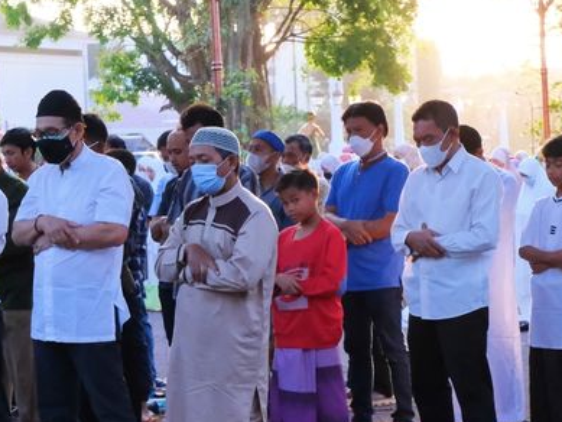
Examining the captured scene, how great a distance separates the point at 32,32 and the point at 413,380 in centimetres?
2719

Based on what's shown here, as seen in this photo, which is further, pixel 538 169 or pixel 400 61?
pixel 400 61

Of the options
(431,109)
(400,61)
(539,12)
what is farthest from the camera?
(400,61)

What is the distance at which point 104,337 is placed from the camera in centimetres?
795

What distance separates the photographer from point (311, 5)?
35504 millimetres

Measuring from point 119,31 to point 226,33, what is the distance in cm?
223

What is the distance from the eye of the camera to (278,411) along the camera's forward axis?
9.38m

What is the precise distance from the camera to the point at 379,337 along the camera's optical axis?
1094 centimetres

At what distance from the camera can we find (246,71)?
33433 millimetres

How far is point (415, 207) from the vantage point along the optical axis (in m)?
8.90

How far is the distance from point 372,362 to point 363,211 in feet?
3.64

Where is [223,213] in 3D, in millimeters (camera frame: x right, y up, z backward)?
(-256, -10, -7499)

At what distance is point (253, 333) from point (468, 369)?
1555mm

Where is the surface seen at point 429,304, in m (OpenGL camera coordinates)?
(0.77, -0.48, -8.66)

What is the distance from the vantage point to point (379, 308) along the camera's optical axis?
10.6 m

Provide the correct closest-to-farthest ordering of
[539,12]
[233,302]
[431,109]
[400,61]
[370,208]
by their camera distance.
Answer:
[233,302] < [431,109] < [370,208] < [539,12] < [400,61]

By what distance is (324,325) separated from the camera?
9.15 m

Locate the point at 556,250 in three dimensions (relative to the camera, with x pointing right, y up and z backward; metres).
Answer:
(1.56, -0.22, -9.46)

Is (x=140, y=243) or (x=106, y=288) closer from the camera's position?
(x=106, y=288)

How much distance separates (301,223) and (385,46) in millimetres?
27349

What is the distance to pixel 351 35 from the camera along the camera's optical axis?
35777mm

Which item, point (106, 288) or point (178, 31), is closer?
point (106, 288)

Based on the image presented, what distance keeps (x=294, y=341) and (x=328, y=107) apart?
223 ft
